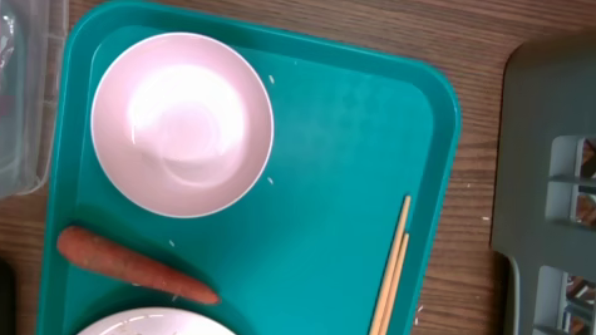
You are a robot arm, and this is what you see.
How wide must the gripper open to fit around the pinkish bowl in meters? 0.120
